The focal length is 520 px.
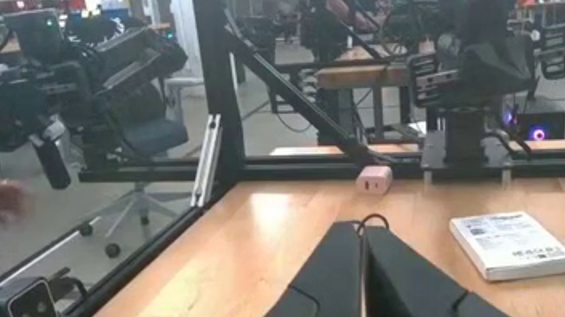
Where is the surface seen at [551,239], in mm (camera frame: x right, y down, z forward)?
(263, 79, 486)

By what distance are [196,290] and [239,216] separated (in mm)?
185

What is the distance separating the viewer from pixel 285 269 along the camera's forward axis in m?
0.534

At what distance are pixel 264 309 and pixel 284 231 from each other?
6.71 inches

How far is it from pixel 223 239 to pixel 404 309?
1.871 feet

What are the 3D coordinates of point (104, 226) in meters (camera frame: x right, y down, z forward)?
(-1.005, 0.389, 3.053)

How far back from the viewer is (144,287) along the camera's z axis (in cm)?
53.5

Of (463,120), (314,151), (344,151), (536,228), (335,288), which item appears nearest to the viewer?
(335,288)

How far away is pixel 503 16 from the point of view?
21.06 inches

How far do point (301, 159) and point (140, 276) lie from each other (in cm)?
35.7

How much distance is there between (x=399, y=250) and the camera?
88 millimetres

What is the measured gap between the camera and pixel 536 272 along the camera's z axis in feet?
1.489

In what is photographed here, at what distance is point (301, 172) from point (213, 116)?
0.161 m

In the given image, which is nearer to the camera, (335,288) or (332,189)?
(335,288)

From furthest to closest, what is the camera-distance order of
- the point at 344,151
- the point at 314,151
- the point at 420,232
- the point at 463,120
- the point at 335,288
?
the point at 314,151 > the point at 344,151 > the point at 463,120 > the point at 420,232 > the point at 335,288

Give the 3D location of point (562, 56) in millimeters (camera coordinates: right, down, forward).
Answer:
(307, -112, 546)

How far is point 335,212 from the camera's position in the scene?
0.664m

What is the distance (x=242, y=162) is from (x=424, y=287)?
0.769 metres

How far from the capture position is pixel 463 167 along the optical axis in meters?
0.702

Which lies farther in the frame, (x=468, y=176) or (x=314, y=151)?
(x=314, y=151)

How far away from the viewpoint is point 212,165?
785mm

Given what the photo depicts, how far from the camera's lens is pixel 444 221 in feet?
1.952

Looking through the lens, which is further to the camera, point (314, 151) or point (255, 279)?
point (314, 151)
